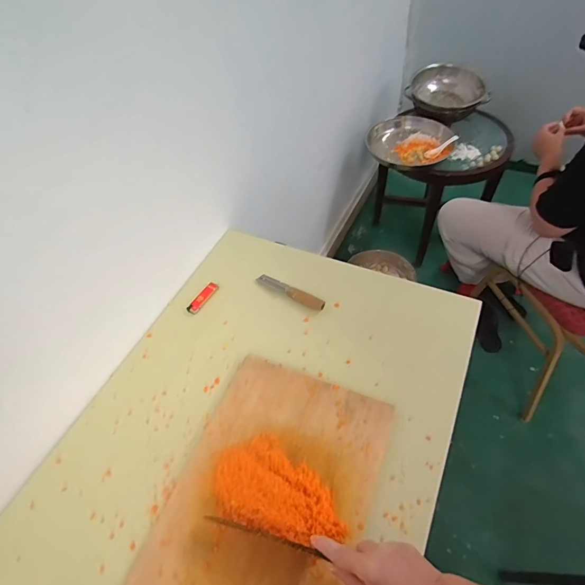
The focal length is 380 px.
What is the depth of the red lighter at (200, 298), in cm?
81.5
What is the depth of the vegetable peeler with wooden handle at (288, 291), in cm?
80.1
